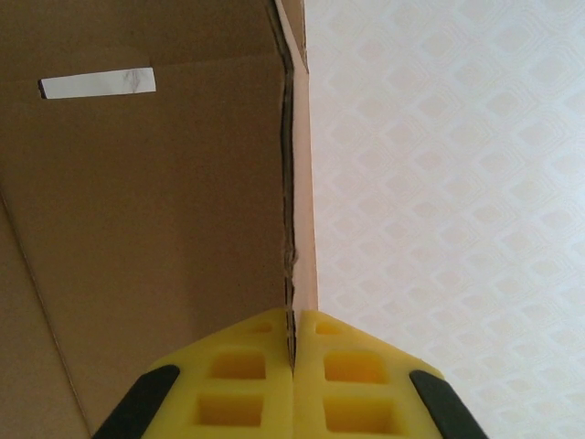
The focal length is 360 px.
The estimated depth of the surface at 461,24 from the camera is 37 centimetres.
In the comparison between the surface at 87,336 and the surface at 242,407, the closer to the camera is the surface at 242,407.
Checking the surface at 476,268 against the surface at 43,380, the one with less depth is the surface at 43,380.
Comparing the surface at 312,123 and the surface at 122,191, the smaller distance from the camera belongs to the surface at 122,191.
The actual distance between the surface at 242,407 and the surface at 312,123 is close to 44 centimetres.
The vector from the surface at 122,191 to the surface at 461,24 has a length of 39 centimetres.
